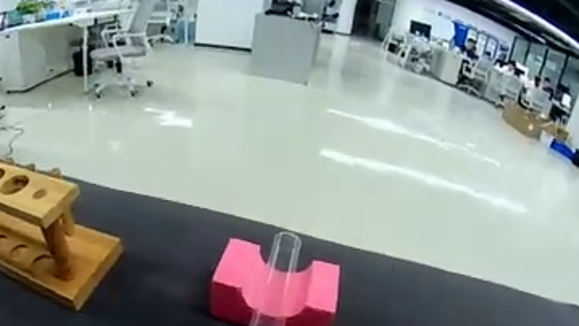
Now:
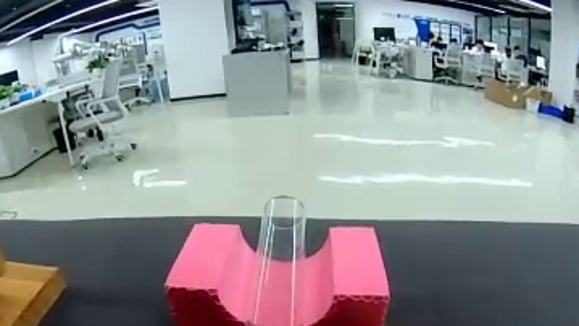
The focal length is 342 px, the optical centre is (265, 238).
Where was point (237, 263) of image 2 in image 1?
[255, 269]
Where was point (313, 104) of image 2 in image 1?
[333, 79]
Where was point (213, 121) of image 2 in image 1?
[233, 75]
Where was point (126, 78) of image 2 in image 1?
[156, 14]
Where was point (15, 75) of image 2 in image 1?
out of view
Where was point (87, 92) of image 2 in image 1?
[115, 22]
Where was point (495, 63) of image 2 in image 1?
[522, 88]
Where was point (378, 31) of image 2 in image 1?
[415, 24]
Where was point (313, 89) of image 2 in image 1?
[337, 64]
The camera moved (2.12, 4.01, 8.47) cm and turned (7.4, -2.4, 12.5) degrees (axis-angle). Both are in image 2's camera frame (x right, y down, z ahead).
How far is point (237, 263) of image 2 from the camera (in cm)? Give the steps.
Same point in image 1: (255, 269)
Lens distortion: small
Corrected for the turn = (255, 269) rotated by (-7.4, 2.4, -12.5) degrees = (281, 314)
Disparity in y = 314 − 263 = 51 px
Pixels from centre = 314 − 238 = 76 px
Depth = (focal length × move down − pixels from centre × move ahead) ÷ disparity = (342 × 4.01 − 76 × 8.47) ÷ 51 = (1371.42 − 643.72) ÷ 51 = 727.7 ÷ 51 = 14.3 cm
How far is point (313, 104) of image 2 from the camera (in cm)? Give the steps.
Same point in image 1: (333, 79)
Lens distortion: too large to triangulate
Estimated depth ≈ 386.3 cm
